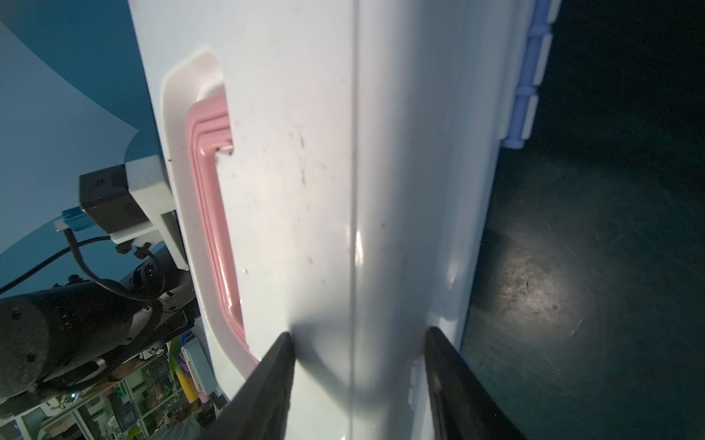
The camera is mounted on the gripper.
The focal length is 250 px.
the lid at pixel column 324, row 171 depth value (cm)	6
3D dist the lid at pixel column 324, row 171 to the spot at pixel column 241, row 65 (cm)	4
depth of the spot at pixel column 532, row 200 (cm)	14
measured distance the spot at pixel column 532, row 200 to the spot at pixel column 563, row 375 (cm)	10
the spot at pixel column 563, row 375 range from camera (cm)	15
the spot at pixel column 339, row 291 depth (from camera) (cm)	7
the spot at pixel column 112, row 291 to the spot at pixel column 391, row 269 straight line (cm)	26
